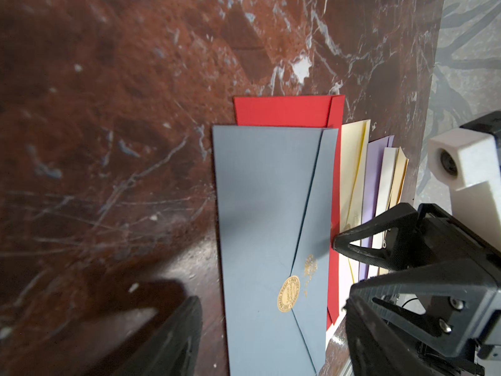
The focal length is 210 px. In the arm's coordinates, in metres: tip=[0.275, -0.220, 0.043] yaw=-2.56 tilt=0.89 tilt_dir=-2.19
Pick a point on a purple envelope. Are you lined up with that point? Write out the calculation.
Purple envelope: at (376, 146)
Going straight down, the gripper lands at: (230, 278)
Gap right in the picture: about 0.229 m
Gap up in the picture: about 0.065 m
Picture right, in the arm's axes = (cos(yaw), sin(yaw)) = (cos(-2.56), sin(-2.56)) = (-0.836, -0.549)
Picture up, in the arm's axes = (-sin(yaw), cos(yaw)) = (0.549, -0.836)
Move = gap right * picture right + gap up * picture up = 0.229 * (-0.836, -0.549) + 0.065 * (0.549, -0.836) = (-0.156, -0.180) m
New position = tip + move = (0.275, -0.220) + (-0.156, -0.180) = (0.119, -0.400) m
Distance to move = sqrt((-0.156)^2 + (-0.180)^2) = 0.238 m
Lined up (within 0.02 m)? 0.238 >= 0.02, so no
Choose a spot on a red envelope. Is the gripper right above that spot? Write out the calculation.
Red envelope: at (315, 111)
Going straight down, the gripper lands at: (230, 278)
Gap right in the picture: about 0.078 m
Gap up in the picture: about 0.090 m
Picture right, in the arm's axes = (cos(yaw), sin(yaw)) = (cos(-2.56), sin(-2.56)) = (-0.836, -0.549)
Picture up, in the arm's axes = (-sin(yaw), cos(yaw)) = (0.549, -0.836)
Move = gap right * picture right + gap up * picture up = 0.078 * (-0.836, -0.549) + 0.090 * (0.549, -0.836) = (-0.016, -0.118) m
New position = tip + move = (0.275, -0.220) + (-0.016, -0.118) = (0.259, -0.338) m
Distance to move = sqrt((-0.016)^2 + (-0.118)^2) = 0.119 m
Lined up (within 0.02 m)? 0.119 >= 0.02, so no
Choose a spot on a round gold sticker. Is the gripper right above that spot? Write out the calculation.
Round gold sticker: at (290, 289)
Going straight down, the gripper lands at: (230, 278)
Gap right in the picture: about 0.052 m
Gap up in the picture: about -0.033 m
Picture right, in the arm's axes = (cos(yaw), sin(yaw)) = (cos(-2.56), sin(-2.56)) = (-0.836, -0.549)
Picture up, in the arm's axes = (-sin(yaw), cos(yaw)) = (0.549, -0.836)
Move = gap right * picture right + gap up * picture up = 0.052 * (-0.836, -0.549) + (-0.033) * (0.549, -0.836) = (-0.062, -0.001) m
New position = tip + move = (0.275, -0.220) + (-0.062, -0.001) = (0.213, -0.221) m
Distance to move = sqrt((-0.062)^2 + (-0.001)^2) = 0.062 m
Lined up (within 0.02 m)? 0.062 >= 0.02, so no
